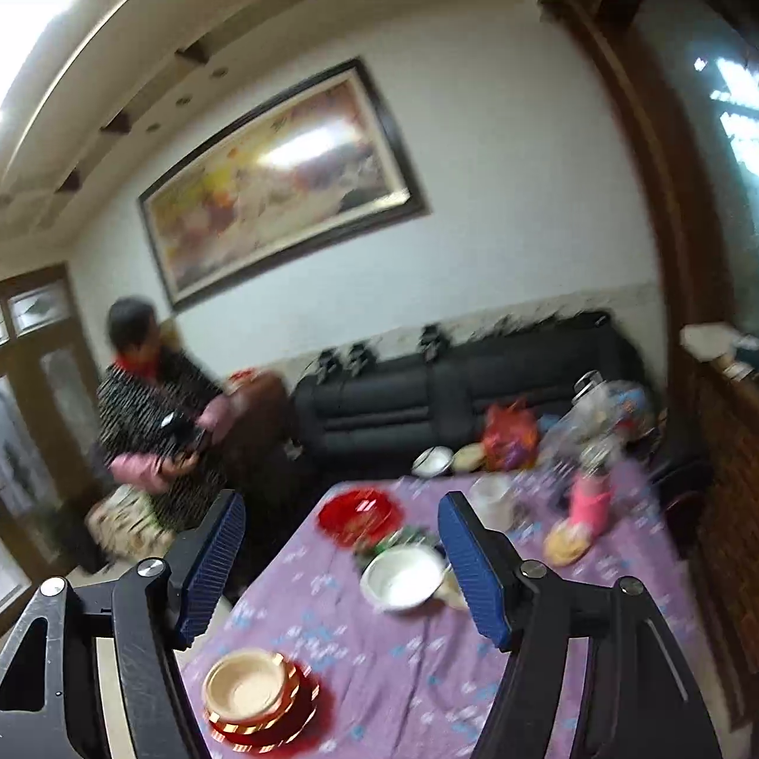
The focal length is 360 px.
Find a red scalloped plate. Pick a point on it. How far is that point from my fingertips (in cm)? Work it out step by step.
Where the fingertips would meet: pixel (343, 500), depth ≈ 12.9 cm
Red scalloped plate: pixel (360, 513), depth ≈ 92.8 cm
Ahead = object depth − fingertip depth = 92.8 − 12.9 = 79.9 cm
Right of the fingertips ≈ 5.2 cm
Down from the fingertips ≈ 26.2 cm
Distance = √(ahead² + right² + down²) = √(79.9² + 5.2² + 26.2²) = 84.2 cm
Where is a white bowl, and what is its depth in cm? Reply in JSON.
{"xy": [402, 576], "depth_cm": 66.0}
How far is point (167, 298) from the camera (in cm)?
240.4
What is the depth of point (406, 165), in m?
1.527
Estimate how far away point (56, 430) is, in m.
2.501
